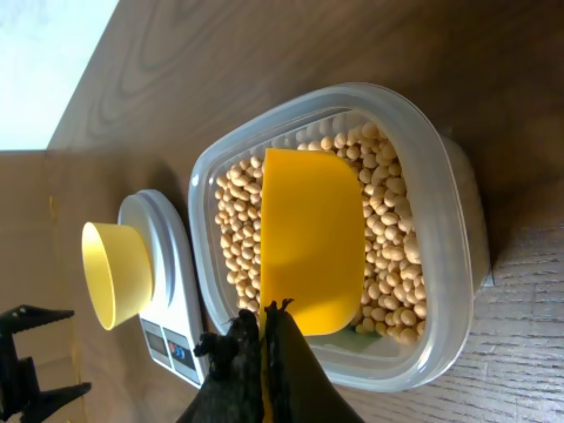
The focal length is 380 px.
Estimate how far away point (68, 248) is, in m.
1.001
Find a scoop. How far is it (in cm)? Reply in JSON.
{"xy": [314, 219], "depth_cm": 11.7}
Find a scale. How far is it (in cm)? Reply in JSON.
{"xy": [169, 316], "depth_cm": 42.3}
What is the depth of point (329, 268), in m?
0.116
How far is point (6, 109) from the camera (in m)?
0.783
